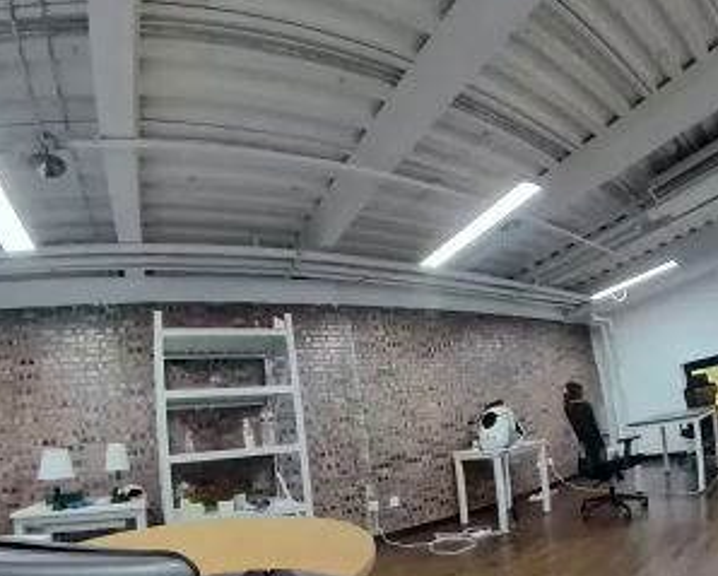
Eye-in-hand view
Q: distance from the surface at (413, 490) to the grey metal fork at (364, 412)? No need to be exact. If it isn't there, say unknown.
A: unknown
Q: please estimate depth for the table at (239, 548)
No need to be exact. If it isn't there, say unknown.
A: 0.8 m
